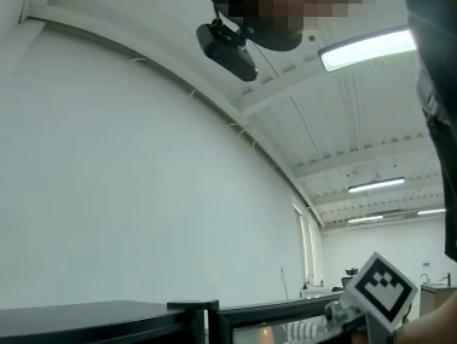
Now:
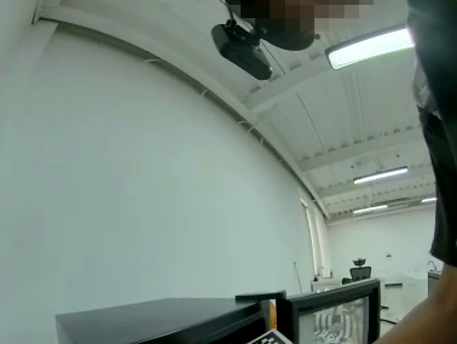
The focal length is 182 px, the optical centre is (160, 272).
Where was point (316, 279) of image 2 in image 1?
[305, 286]
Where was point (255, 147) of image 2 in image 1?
[246, 150]
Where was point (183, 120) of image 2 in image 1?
[166, 120]
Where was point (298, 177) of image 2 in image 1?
[291, 183]
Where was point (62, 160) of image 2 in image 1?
[30, 160]
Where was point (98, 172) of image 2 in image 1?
[65, 172]
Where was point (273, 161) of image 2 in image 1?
[266, 166]
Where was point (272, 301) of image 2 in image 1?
[205, 311]
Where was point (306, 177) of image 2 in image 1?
[300, 184]
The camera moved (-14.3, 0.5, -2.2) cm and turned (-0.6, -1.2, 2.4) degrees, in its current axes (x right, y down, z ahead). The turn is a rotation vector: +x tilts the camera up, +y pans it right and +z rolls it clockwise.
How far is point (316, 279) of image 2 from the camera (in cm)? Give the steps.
Match in image 1: (305, 286)
Lens distortion: too large to triangulate
Depth by eye ~ 252.3 cm
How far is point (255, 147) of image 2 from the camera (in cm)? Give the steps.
Match in image 1: (246, 150)
Lens distortion: too large to triangulate
Depth by eye ~ 175.0 cm
